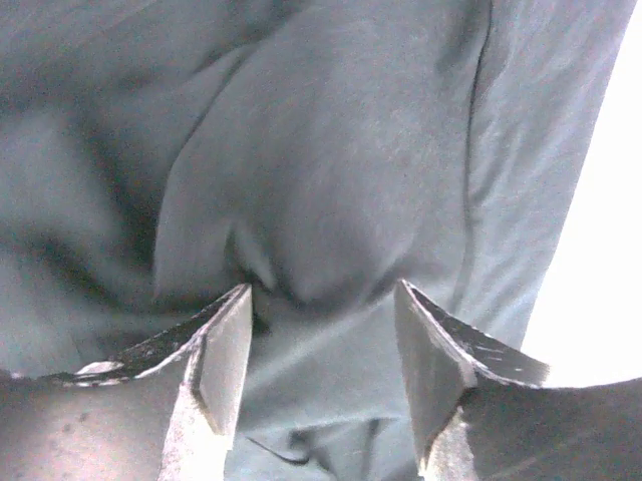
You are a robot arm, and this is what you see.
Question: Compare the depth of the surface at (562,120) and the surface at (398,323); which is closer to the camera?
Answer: The surface at (398,323).

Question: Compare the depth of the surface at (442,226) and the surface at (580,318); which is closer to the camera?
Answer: The surface at (442,226).

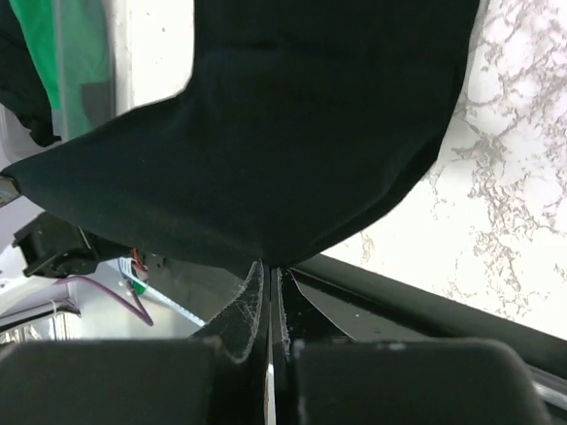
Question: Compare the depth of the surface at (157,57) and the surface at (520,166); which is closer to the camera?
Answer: The surface at (520,166).

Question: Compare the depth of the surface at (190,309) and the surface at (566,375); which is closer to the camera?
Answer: The surface at (566,375).

